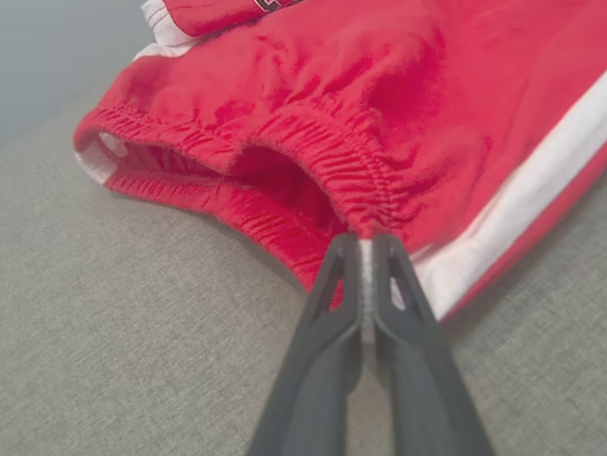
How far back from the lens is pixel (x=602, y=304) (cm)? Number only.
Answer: 14.0
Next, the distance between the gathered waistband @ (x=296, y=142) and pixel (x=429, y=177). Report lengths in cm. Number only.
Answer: 4.0
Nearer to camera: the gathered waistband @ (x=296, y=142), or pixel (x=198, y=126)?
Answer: gathered waistband @ (x=296, y=142)
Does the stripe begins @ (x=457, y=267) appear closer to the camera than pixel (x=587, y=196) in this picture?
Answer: yes
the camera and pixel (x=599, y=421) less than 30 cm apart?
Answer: yes
